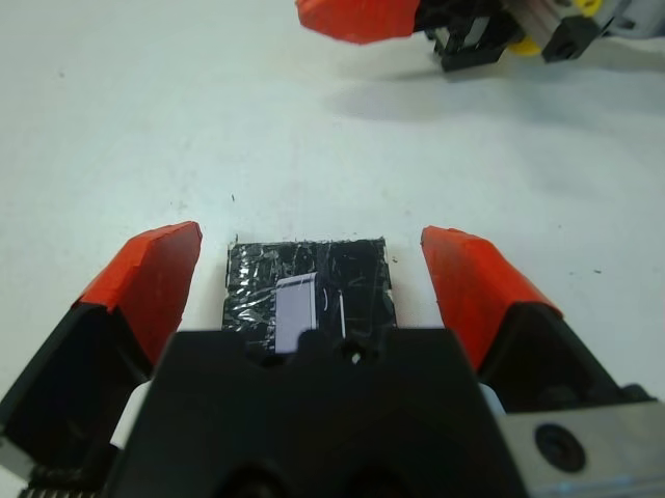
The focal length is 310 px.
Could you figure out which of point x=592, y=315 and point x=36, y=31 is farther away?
Point x=36, y=31.
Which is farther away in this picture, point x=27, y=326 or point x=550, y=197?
Point x=550, y=197.
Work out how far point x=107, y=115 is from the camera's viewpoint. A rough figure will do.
160 millimetres.
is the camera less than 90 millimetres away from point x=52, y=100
No.
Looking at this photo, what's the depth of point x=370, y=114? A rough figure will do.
162 millimetres.
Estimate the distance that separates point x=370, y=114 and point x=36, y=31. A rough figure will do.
217 millimetres.
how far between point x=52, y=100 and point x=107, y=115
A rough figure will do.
36 millimetres.
